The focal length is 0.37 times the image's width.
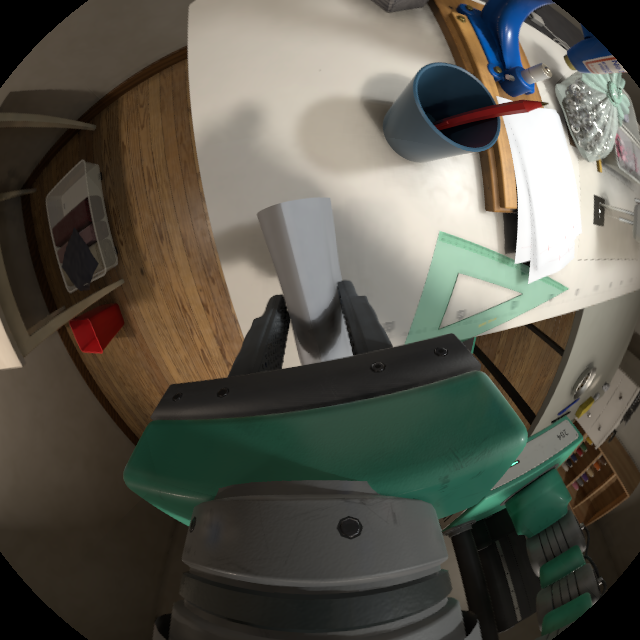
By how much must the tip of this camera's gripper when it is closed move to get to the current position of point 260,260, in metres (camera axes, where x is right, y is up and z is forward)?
(-0.055, 0.047, 0.049)

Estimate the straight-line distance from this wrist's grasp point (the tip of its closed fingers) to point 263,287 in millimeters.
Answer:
85

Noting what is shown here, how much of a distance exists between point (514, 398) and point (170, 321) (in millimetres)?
1652

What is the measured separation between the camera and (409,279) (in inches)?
9.70

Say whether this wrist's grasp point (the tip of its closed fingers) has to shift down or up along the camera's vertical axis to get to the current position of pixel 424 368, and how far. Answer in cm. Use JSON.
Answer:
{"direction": "down", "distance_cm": 2.8}

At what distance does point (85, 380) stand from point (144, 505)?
1.36 meters

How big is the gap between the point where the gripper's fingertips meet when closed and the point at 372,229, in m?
0.10

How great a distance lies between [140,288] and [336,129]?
1.28 metres

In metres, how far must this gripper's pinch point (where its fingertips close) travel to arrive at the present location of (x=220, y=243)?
0.12

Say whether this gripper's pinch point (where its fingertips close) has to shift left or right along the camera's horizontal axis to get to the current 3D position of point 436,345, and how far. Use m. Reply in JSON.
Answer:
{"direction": "right", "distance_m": 0.043}

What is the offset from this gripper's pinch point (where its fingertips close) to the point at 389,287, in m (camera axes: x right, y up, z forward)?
(0.081, 0.021, 0.065)

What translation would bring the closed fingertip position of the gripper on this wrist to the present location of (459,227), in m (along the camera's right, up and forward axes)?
(0.160, 0.088, 0.033)

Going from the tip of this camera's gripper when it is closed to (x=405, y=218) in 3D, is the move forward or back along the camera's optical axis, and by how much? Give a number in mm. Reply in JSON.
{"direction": "forward", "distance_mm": 31}

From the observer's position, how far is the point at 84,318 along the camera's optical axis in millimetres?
784

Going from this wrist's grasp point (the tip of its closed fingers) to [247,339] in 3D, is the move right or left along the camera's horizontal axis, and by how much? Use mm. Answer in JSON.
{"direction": "left", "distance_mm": 34}

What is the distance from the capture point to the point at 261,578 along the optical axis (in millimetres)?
18

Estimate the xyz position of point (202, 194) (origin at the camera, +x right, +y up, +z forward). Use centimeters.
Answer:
(-50.2, 53.6, 83.4)

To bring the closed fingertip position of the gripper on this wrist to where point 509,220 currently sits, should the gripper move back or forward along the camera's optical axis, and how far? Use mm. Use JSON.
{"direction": "forward", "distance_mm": 25}

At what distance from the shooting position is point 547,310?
0.878 feet

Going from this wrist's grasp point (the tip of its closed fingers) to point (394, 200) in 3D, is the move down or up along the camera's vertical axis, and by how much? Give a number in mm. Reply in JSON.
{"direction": "up", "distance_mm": 104}
